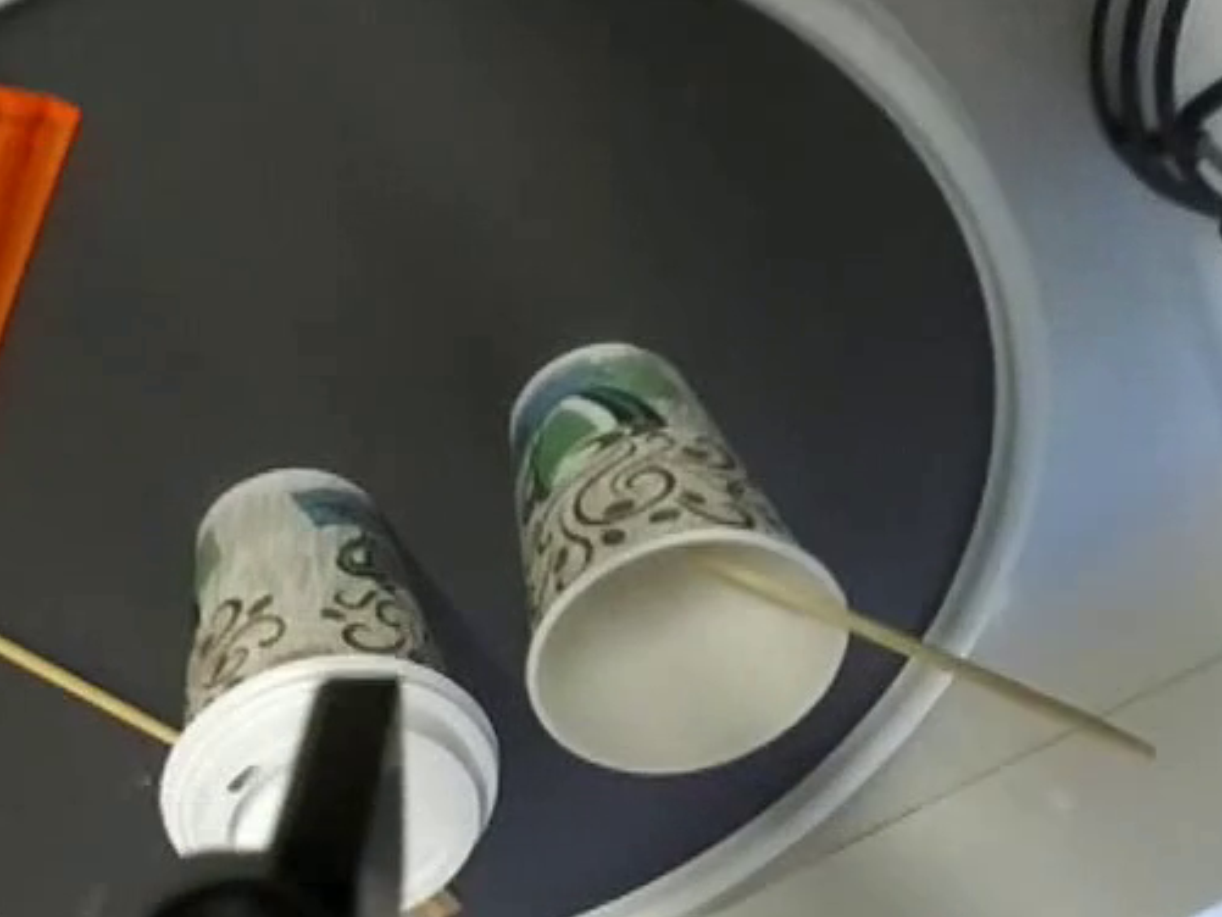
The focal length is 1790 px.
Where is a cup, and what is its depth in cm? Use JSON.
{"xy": [679, 669], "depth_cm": 49.7}
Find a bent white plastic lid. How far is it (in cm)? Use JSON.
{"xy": [232, 754], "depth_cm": 46.5}
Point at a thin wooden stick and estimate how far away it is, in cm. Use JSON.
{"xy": [742, 579], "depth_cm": 48.4}
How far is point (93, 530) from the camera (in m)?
0.560
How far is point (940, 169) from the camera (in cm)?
53.1
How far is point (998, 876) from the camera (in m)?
0.731
